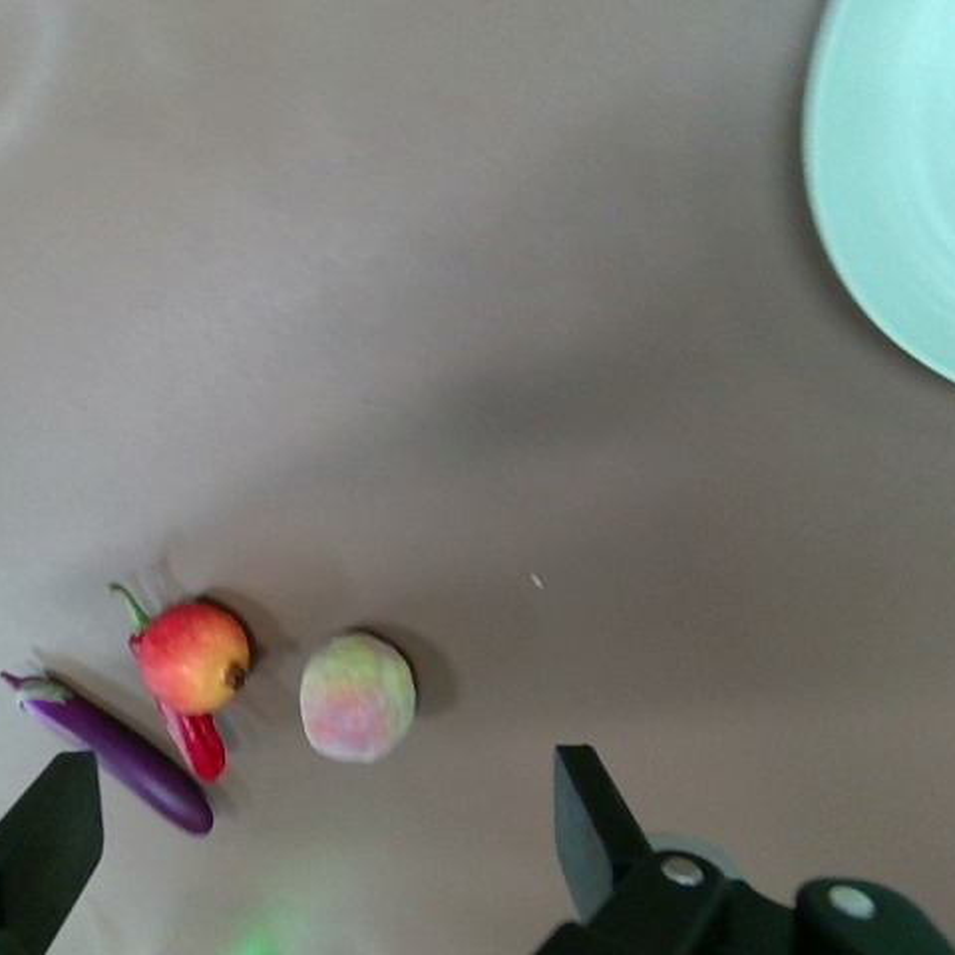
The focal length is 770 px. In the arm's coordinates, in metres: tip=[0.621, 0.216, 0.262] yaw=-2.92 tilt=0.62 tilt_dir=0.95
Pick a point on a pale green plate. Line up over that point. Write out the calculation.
Pale green plate: pixel (906, 118)
Going straight down, the gripper lands at: (608, 366)
Error right in the picture ~ 0.089 m
Error up in the picture ~ 0.110 m
Picture right, in the arm's axes = (cos(yaw), sin(yaw)) = (cos(-2.92), sin(-2.92)) = (-0.976, -0.220)
Picture up, in the arm's axes = (-sin(yaw), cos(yaw)) = (0.220, -0.976)
Move = error right * picture right + error up * picture up = 0.089 * (-0.976, -0.220) + 0.110 * (0.220, -0.976) = (-0.063, -0.127) m
New position = tip + move = (0.621, 0.216) + (-0.063, -0.127) = (0.558, 0.089) m
Length of the move = sqrt((-0.063)**2 + (-0.127)**2) = 0.142 m
Already lined up (within 0.02 m)? 0.142 >= 0.02, so no
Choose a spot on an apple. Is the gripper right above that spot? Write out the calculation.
Apple: pixel (190, 651)
Going straight down, the gripper lands at: (608, 366)
Error right in the picture ~ -0.240 m
Error up in the picture ~ -0.229 m
Picture right, in the arm's axes = (cos(yaw), sin(yaw)) = (cos(-2.92), sin(-2.92)) = (-0.976, -0.220)
Picture up, in the arm's axes = (-sin(yaw), cos(yaw)) = (0.220, -0.976)
Move = error right * picture right + error up * picture up = -0.240 * (-0.976, -0.220) + (-0.229) * (0.220, -0.976) = (0.184, 0.276) m
New position = tip + move = (0.621, 0.216) + (0.184, 0.276) = (0.805, 0.492) m
Length of the move = sqrt(0.184**2 + 0.276**2) = 0.332 m
Lined up (within 0.02 m)? 0.332 >= 0.02, so no
